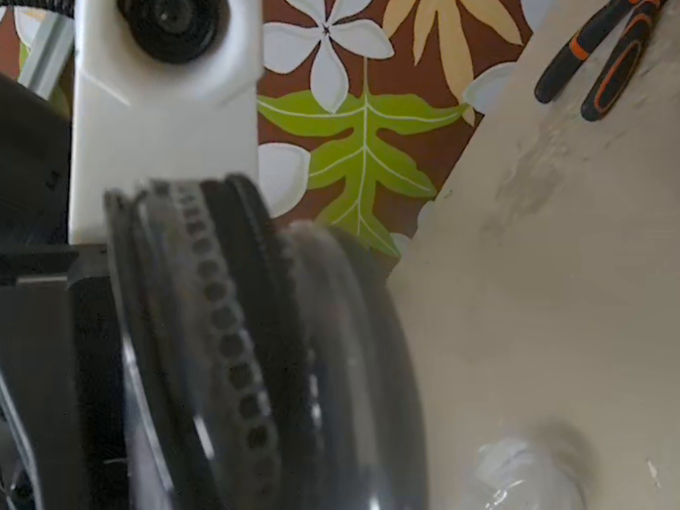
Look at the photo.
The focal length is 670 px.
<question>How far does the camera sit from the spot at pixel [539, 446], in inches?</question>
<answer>17.9 inches</answer>
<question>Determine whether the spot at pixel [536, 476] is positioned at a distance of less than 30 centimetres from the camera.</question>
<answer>no</answer>
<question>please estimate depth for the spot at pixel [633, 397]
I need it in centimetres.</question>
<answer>41.3 centimetres</answer>
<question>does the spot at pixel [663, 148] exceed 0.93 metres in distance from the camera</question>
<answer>no</answer>
